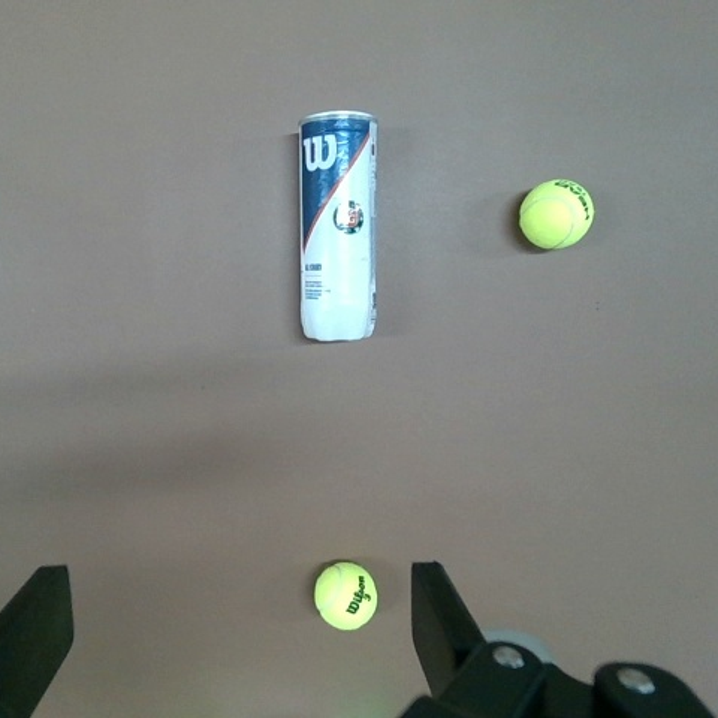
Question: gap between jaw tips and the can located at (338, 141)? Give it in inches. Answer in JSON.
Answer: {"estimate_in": 17.7}

